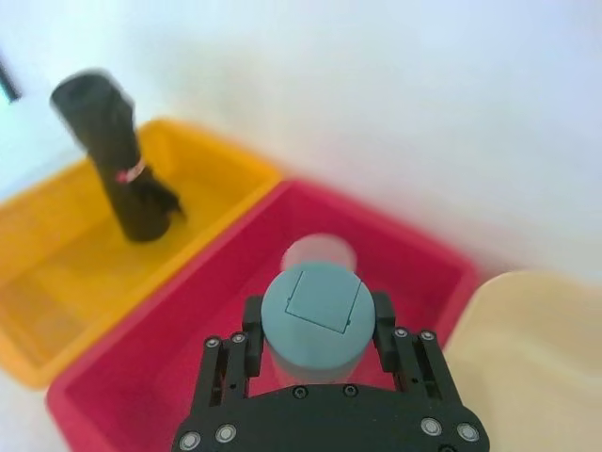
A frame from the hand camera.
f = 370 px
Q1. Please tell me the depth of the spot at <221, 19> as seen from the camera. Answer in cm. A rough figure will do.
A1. ~31 cm

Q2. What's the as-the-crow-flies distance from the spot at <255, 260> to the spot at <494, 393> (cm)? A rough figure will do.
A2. ~22 cm

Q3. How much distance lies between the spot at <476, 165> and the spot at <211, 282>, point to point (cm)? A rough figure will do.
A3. ~21 cm

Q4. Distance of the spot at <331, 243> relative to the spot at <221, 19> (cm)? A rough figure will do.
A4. ~21 cm

